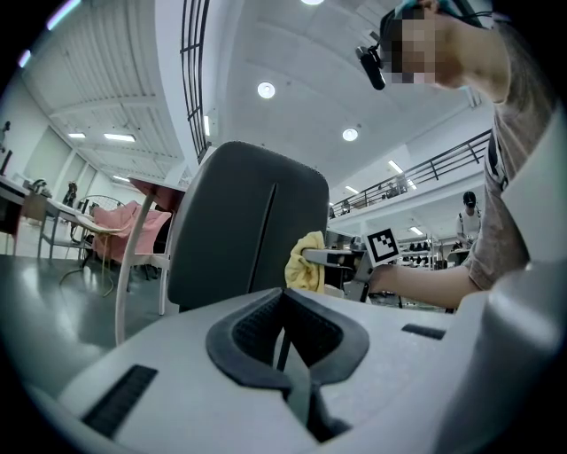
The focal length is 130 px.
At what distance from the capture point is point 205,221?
0.838 ft

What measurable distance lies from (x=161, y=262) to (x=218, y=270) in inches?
22.21

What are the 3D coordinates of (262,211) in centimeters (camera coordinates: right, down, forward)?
(-4.4, -3.0, 29.3)

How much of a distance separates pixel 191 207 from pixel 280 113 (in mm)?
6042

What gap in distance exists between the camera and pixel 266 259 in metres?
0.294

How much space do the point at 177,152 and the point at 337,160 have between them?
6.559m

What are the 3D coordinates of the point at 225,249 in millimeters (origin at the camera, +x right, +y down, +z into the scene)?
(-120, 51, 266)

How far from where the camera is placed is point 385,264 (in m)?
0.211

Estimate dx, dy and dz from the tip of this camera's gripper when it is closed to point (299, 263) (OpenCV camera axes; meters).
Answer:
(0.027, 0.029, 0.169)

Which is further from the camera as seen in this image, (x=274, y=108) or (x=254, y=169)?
(x=274, y=108)

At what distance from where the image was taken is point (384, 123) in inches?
139.22

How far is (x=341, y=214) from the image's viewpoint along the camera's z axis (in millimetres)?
6270

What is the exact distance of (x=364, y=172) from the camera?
6.063 metres

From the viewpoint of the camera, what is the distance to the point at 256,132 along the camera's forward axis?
5.481 metres

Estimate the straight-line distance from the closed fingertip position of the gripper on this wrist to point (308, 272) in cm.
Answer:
18.8

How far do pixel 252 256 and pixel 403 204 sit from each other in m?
4.636

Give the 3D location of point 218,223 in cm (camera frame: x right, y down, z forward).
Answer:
(-13.4, -0.3, 26.3)

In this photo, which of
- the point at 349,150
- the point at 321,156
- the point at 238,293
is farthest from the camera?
the point at 321,156

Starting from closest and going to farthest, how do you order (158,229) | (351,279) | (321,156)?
(351,279) → (158,229) → (321,156)

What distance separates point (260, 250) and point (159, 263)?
0.645 metres

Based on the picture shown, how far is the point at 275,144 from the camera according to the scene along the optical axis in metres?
6.057

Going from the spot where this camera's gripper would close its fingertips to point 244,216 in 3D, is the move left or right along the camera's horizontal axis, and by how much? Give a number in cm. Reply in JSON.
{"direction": "left", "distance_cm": 9.1}

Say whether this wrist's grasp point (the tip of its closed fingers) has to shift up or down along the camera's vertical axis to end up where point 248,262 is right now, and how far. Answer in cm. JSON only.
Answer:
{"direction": "down", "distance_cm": 2.7}

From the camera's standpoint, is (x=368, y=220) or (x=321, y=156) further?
(x=321, y=156)

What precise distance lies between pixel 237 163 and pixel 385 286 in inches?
15.92

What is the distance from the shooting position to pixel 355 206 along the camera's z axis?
556.7 centimetres
